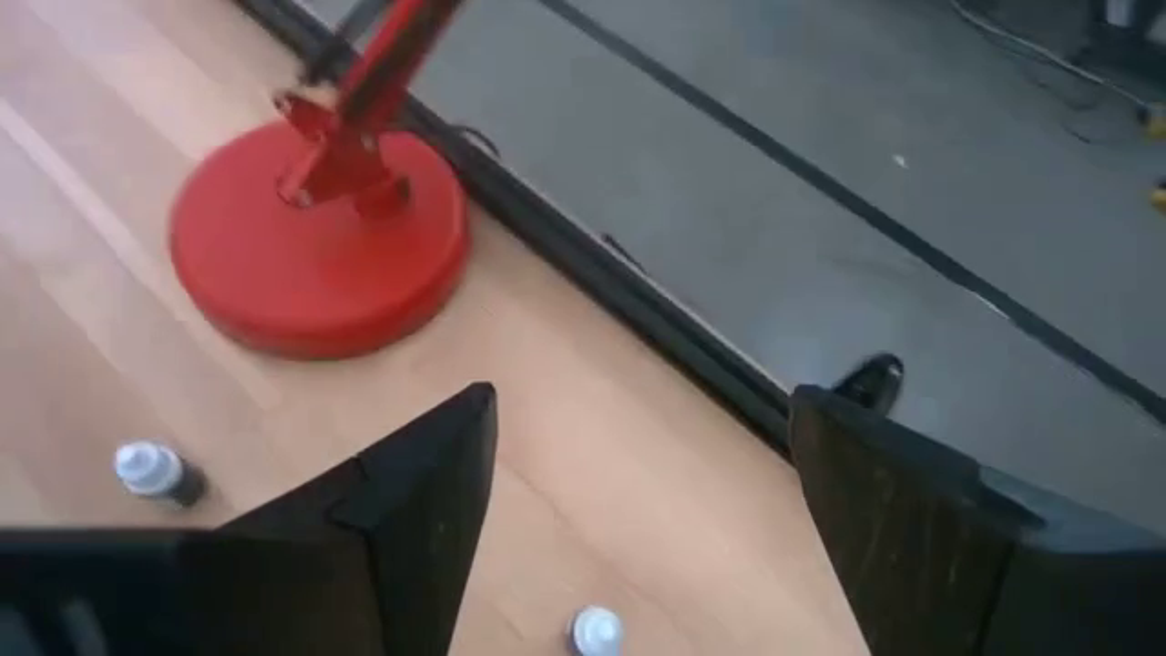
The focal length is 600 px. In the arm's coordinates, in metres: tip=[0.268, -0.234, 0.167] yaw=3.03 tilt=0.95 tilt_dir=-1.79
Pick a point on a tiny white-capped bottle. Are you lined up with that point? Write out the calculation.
Tiny white-capped bottle: at (159, 476)
Going straight down, the gripper lands at: (542, 596)
Offset right in the image: about -0.154 m
Offset up in the image: about 0.032 m
Image right, in the arm's axes = (cos(yaw), sin(yaw)) = (cos(3.03), sin(3.03)) = (-0.994, 0.111)
Image up, in the arm's axes = (-sin(yaw), cos(yaw)) = (-0.111, -0.994)
Move = offset right * image right + offset up * image up = -0.154 * (-0.994, 0.111) + 0.032 * (-0.111, -0.994) = (0.150, -0.049) m
Target = tip + move = (0.268, -0.234) + (0.150, -0.049) = (0.418, -0.283) m
Distance to move = sqrt(0.150^2 + (-0.049)^2) = 0.158 m
Lined up (within 0.02 m)? 0.158 >= 0.02, so no
